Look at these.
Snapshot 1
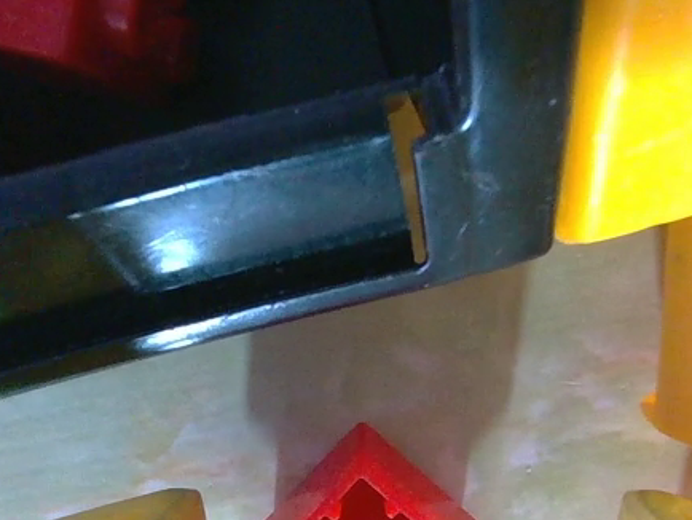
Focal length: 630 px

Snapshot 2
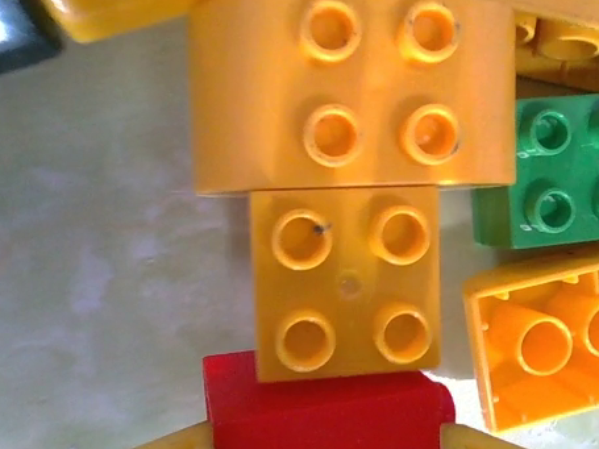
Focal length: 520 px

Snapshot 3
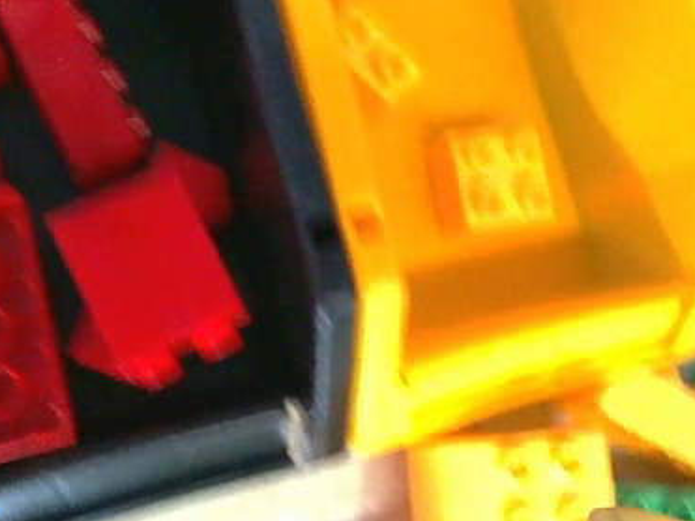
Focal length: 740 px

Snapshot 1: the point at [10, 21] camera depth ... 0.07 meters.
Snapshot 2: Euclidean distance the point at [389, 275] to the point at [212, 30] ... 0.05 meters.
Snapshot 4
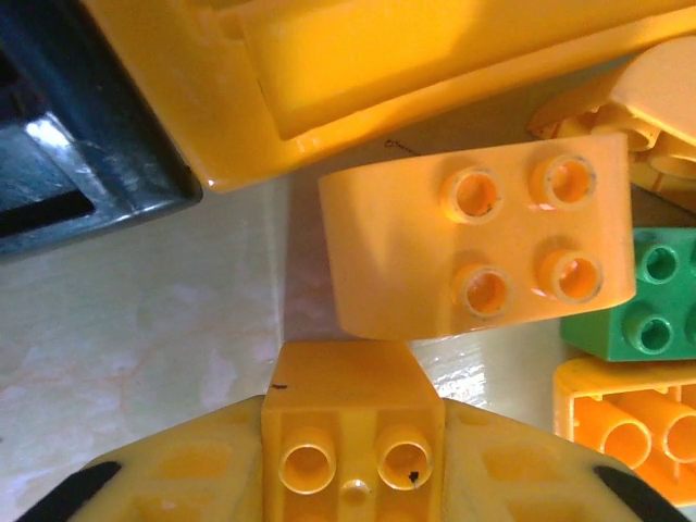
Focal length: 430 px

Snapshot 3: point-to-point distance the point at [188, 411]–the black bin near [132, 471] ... 0.04 meters.
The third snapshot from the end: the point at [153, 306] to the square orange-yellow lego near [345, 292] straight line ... 0.05 meters.
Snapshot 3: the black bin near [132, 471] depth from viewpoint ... 0.18 meters.
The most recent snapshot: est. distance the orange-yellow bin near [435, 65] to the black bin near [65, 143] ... 0.06 meters.
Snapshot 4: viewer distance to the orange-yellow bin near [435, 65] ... 0.07 meters.
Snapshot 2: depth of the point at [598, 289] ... 0.11 meters.
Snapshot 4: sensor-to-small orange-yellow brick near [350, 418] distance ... 0.07 meters.
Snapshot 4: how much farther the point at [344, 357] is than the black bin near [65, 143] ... 0.04 meters.
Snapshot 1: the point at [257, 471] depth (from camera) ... 0.11 meters.
